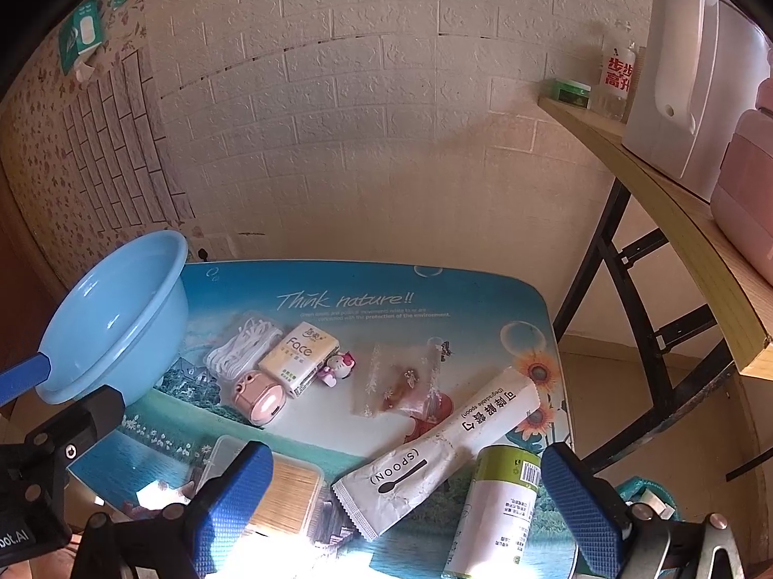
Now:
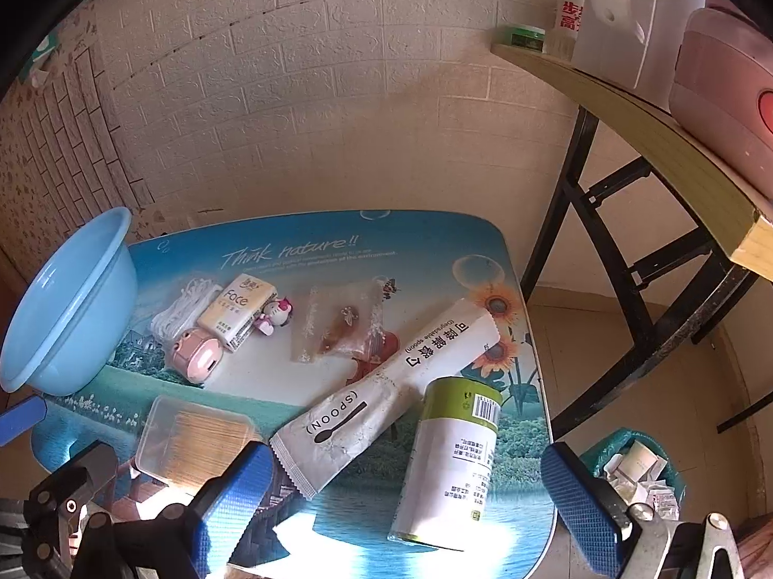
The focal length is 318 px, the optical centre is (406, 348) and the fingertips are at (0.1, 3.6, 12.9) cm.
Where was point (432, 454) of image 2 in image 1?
[486, 510]
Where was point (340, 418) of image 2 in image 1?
[402, 473]
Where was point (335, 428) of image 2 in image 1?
[398, 481]
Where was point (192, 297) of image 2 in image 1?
[251, 338]
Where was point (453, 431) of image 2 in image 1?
[505, 492]
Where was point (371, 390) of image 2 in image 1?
[431, 450]
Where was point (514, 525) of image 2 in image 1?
[540, 567]
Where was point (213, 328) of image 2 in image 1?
[277, 374]
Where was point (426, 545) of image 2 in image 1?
out of view
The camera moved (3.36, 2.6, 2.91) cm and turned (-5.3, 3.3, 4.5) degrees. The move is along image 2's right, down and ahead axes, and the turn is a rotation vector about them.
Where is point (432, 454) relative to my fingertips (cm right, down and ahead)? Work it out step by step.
In image 1: (486, 510)
Lens distortion: too large to triangulate
Depth ≈ 16.2 cm
Right of the camera ≈ 1.3 cm
Down from the camera ≈ 5.6 cm
Offset = (right, down, depth) - fingertips = (1.3, 5.6, 16.2) - (0.1, 3.6, 12.9) = (1.2, 2.0, 3.3) cm
Is that point where the fingertips would close? no
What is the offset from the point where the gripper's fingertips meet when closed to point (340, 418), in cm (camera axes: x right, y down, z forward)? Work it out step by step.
In image 1: (402, 473)
Lens distortion: small
Corrected for the turn = (402, 473) rotated by (5.3, -3.3, -4.5) degrees = (392, 441)
Disparity in x = 392 - 340 = 52 px
Pixels from centre = 392 - 406 = -14 px
Depth = (focal length * move right - pixels from centre * move ahead) / disparity = (318 * 3.36 - (-14) * 2.91) / 52 = (1068.48 - (-40.74)) / 52 = 1109.22 / 52 = 21.3 cm
Right of the camera ≈ -4.6 cm
Down from the camera ≈ 4.9 cm
Offset = (right, down, depth) - fingertips = (-4.6, 4.9, 21.3) - (0.1, 3.6, 12.9) = (-4.7, 1.3, 8.4) cm
Is that point where the fingertips would close? no
